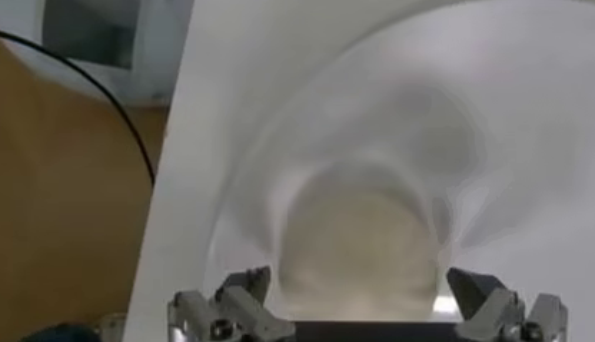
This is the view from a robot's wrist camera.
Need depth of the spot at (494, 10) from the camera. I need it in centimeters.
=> 22.9 cm
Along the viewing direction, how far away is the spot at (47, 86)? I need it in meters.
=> 1.123 m
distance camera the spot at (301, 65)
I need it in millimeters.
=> 263 mm
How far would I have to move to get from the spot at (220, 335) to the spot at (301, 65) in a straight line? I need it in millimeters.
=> 160 mm
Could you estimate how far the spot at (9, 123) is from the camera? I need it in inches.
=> 44.9 in
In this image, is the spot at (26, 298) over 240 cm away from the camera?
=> no
